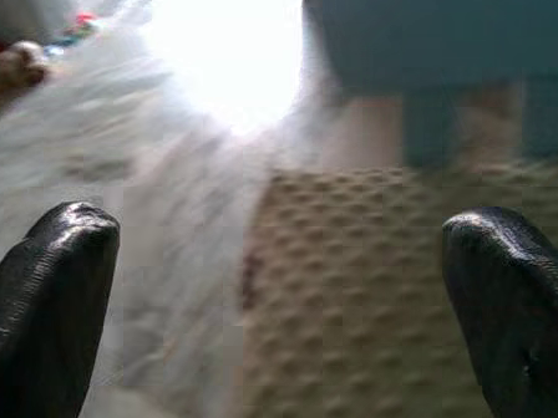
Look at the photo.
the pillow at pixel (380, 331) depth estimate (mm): 274
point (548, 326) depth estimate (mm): 69
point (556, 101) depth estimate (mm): 365
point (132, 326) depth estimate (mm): 831
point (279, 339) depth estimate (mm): 286
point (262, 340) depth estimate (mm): 291
